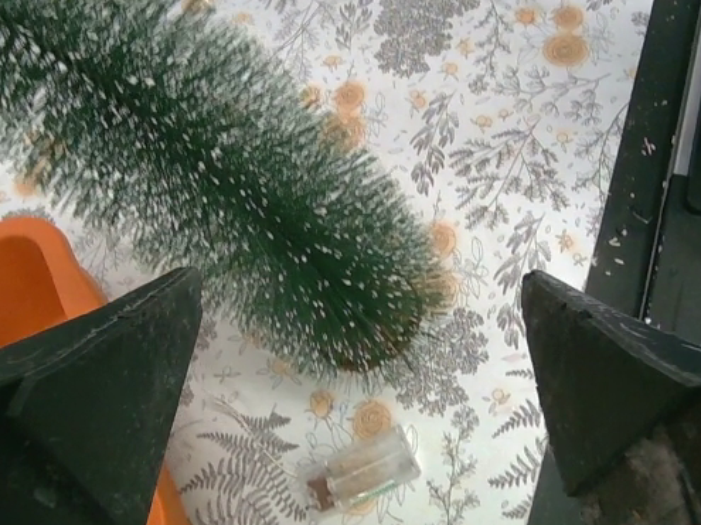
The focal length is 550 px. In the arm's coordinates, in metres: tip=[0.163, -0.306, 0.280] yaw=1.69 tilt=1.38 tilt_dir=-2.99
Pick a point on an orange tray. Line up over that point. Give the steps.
Orange tray: at (20, 278)
Spot straight below the gripper: (429, 426)
Gap right in the picture ≈ -0.298 m
Gap up in the picture ≈ 0.099 m
Picture right, in the arm's axes = (cos(yaw), sin(yaw)) = (cos(1.69), sin(1.69)) = (-0.119, 0.993)
Picture up, in the arm's axes = (-sin(yaw), cos(yaw)) = (-0.993, -0.119)
Move = gap right × picture right + gap up × picture up = -0.298 × (-0.119, 0.993) + 0.099 × (-0.993, -0.119) = (-0.063, -0.308) m
New position = tip + move = (0.163, -0.306) + (-0.063, -0.308) = (0.100, -0.614) m
Length of the move = √((-0.063)² + (-0.308)²) = 0.314 m
Lined up before moving (within 0.02 m)? 0.314 ≥ 0.02, so no
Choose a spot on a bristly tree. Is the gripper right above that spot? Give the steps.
Bristly tree: at (143, 111)
Spot straight below the gripper: (429, 426)
Gap right in the picture ≈ -0.082 m
Gap up in the picture ≈ 0.074 m
Picture right, in the arm's axes = (cos(yaw), sin(yaw)) = (cos(1.69), sin(1.69)) = (-0.119, 0.993)
Picture up, in the arm's axes = (-sin(yaw), cos(yaw)) = (-0.993, -0.119)
Move = gap right × picture right + gap up × picture up = -0.082 × (-0.119, 0.993) + 0.074 × (-0.993, -0.119) = (-0.064, -0.090) m
New position = tip + move = (0.163, -0.306) + (-0.064, -0.090) = (0.099, -0.396) m
Length of the move = √((-0.064)² + (-0.090)²) = 0.110 m
Lined up (within 0.02 m)? 0.110 ≥ 0.02, so no
